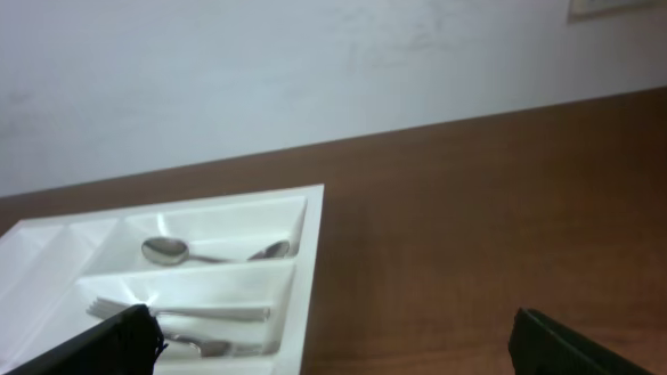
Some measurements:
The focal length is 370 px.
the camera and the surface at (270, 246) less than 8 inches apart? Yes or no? No.
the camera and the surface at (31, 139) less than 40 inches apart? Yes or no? Yes.
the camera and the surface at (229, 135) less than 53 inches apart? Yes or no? Yes.
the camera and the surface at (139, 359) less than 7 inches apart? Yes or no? Yes.
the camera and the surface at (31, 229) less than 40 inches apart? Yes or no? Yes.
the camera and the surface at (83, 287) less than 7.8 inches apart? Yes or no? No.
